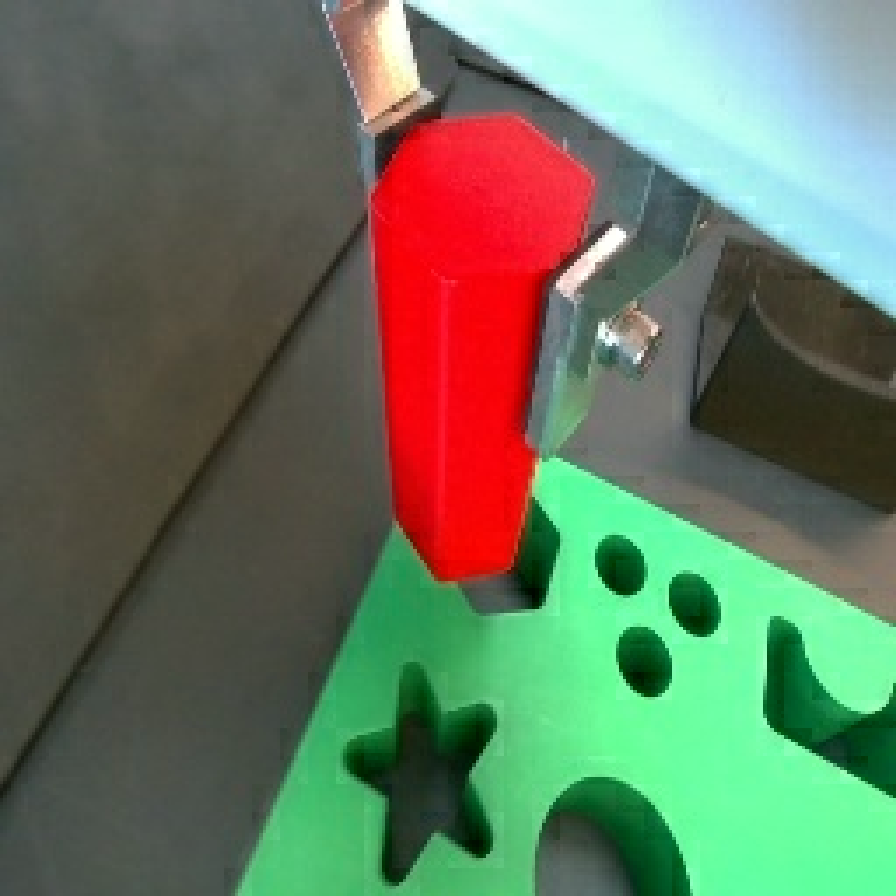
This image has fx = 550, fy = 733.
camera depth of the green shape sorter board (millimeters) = 207
